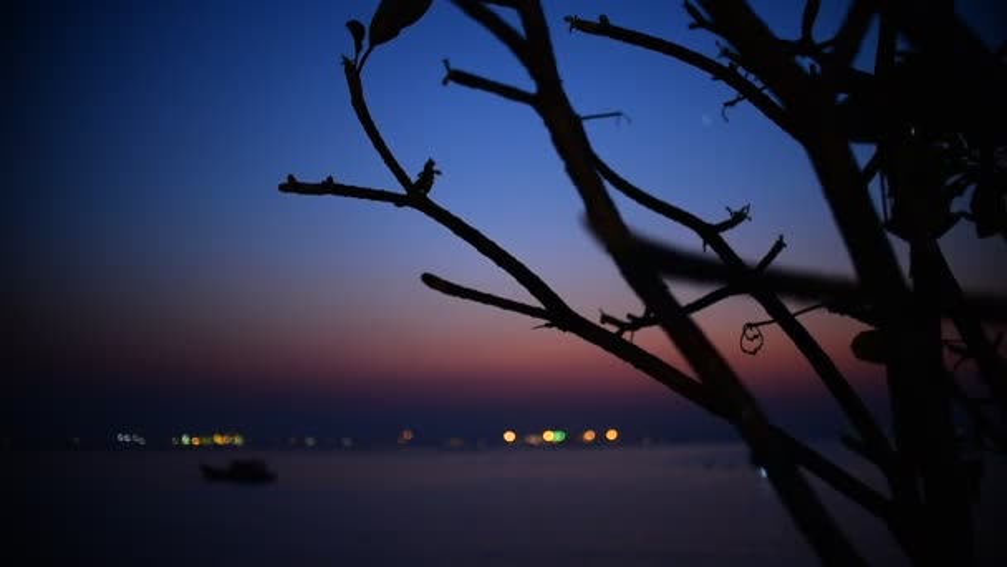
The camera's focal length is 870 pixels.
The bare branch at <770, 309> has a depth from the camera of 103.9 centimeters.
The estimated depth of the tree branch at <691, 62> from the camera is 102.7 centimeters.
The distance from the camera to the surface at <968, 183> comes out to 150.3 centimeters.
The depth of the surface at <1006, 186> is 145.7 centimeters.
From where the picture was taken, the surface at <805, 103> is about 68.7 centimeters away.
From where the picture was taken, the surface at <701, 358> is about 66.6 centimeters away.
